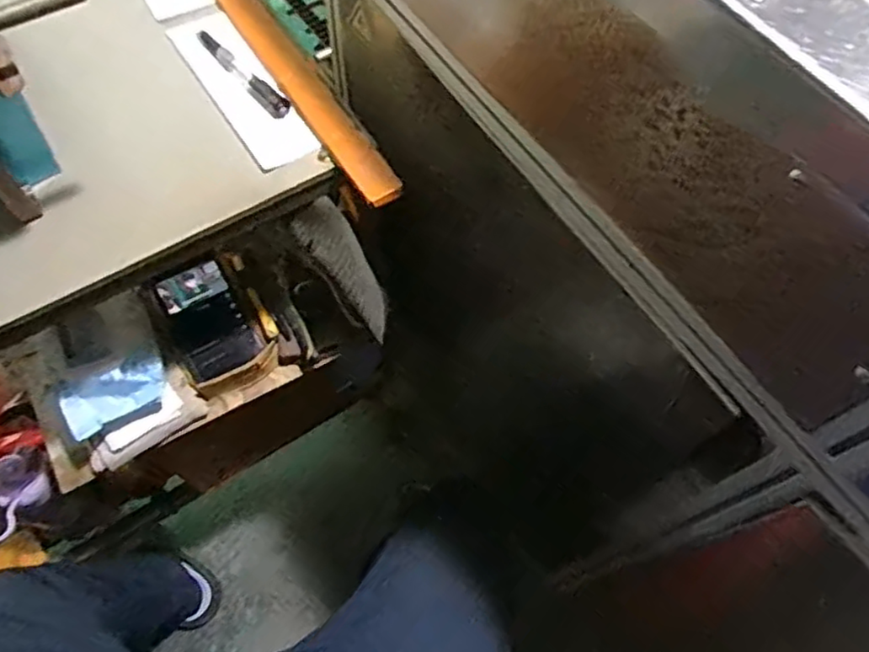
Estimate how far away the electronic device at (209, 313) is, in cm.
71.2
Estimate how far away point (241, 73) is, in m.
0.592
